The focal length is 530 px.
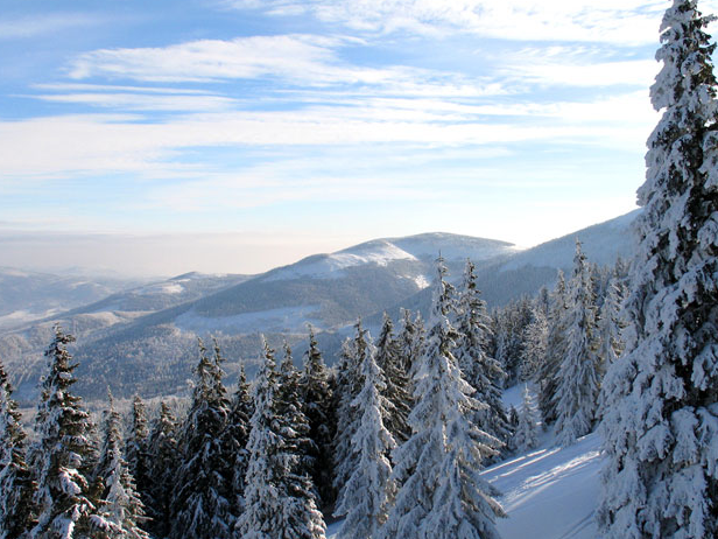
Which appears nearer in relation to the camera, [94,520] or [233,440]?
[94,520]

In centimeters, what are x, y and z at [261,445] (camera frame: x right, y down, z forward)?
(-523, 952, 2832)

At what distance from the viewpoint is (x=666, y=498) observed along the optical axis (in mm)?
10291

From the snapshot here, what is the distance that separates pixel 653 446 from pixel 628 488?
3.50 ft

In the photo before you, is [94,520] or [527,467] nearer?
[94,520]

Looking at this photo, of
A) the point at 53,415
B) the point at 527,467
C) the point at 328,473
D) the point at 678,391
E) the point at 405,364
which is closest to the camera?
the point at 678,391

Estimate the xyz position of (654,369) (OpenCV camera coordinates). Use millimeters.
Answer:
(6101, 2067, 10490)

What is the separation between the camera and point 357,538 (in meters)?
20.6

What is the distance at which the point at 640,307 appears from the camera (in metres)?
11.2

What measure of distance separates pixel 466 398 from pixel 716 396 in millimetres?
8626

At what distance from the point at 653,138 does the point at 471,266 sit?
24.7 metres

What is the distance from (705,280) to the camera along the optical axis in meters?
9.91

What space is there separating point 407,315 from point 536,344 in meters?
30.5

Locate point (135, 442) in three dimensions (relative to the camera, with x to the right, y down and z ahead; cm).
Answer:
(-1522, 1191, 3635)

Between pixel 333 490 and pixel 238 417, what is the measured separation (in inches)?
352

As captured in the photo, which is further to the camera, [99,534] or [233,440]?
[233,440]

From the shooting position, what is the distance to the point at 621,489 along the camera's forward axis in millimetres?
10706

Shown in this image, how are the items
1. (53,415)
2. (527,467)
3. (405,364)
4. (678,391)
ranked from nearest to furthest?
(678,391)
(53,415)
(527,467)
(405,364)

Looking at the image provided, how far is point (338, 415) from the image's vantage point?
38784mm

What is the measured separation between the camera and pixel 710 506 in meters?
9.69

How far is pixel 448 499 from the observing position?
1763 centimetres

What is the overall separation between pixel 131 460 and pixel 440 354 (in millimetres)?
26831

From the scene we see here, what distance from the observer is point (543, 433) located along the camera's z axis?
45163mm
